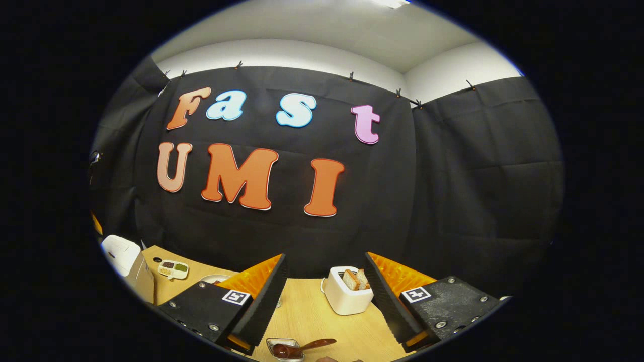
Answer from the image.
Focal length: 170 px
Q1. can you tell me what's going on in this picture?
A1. a fisheye view from a gripper shows its two fingers over a wooden table with a few kitchen items, in front of black curtains with big colorful letters on them.

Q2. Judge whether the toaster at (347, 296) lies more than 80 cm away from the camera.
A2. Nope.

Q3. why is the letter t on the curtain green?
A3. it's not green, the t is a pinkish purple.

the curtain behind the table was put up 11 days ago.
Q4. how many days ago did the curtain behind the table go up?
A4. it went up 11 days ago.

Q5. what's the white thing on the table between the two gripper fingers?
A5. it's a white toaster with what looks like bread sticking out of the top.

